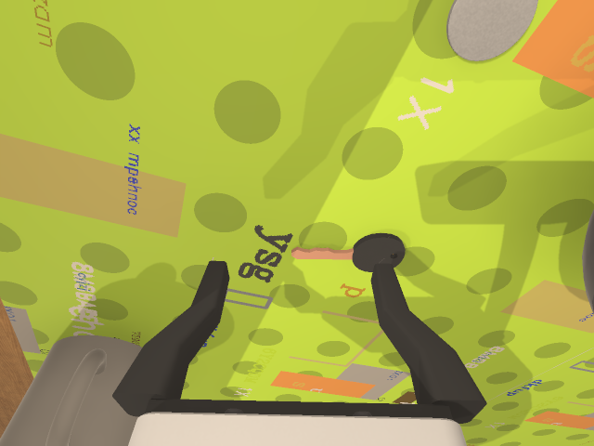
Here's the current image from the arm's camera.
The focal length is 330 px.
Between the spot at pixel (592, 19) and the mug at (97, 403), the one closer to the camera is the spot at pixel (592, 19).
distance from the key at (361, 252) to the mug at (97, 403) is roughly one hundred eighty-four millimetres
Measured from the camera, the coin at (487, 26) is one hundred one millimetres away.
The distance from the coin at (487, 26) to the spot at pixel (546, 45) is twenty-three millimetres.
The depth of the key at (361, 252) is one hundred sixty-seven millimetres.
The photo places the spot at pixel (12, 132) at a depth of one hundred twenty-six millimetres.
Measured from the camera, the spot at pixel (279, 371) is two hundred sixty-seven millimetres away.
